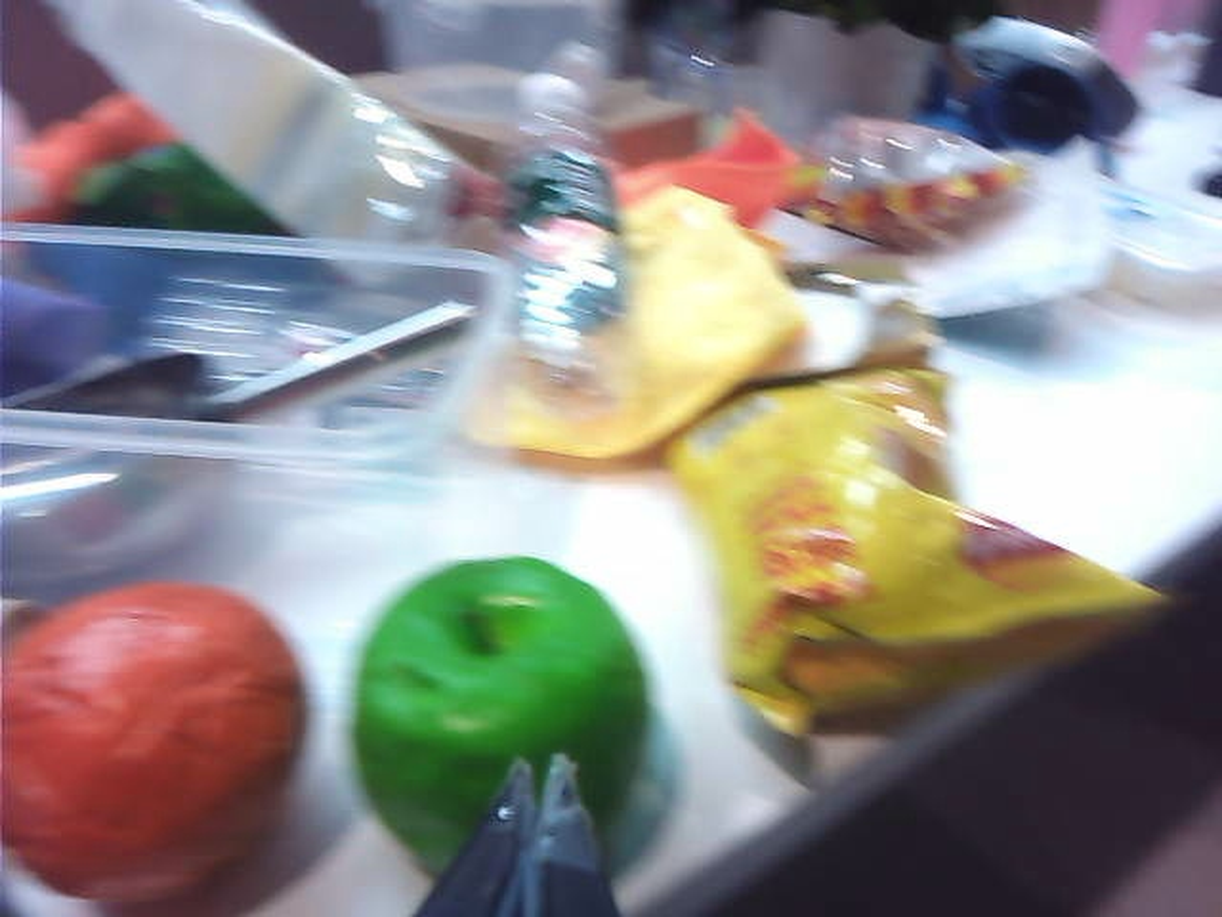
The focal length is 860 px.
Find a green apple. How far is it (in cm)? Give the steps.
Position in the image: (501, 669)
Opposite edges: (352, 723), (651, 704)
Size in pixels = sqrt((651 - 352)**2 + (723 - 704)**2) = 300 px
True size ~ 7.3 cm
Depth = focal length * true size / size in pixels = 860 * 7.3 / 300 = 20.9 cm
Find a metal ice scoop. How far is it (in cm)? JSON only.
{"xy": [289, 373], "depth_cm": 31.9}
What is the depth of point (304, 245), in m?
0.356
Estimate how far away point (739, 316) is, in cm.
37.8
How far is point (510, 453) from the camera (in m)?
0.397
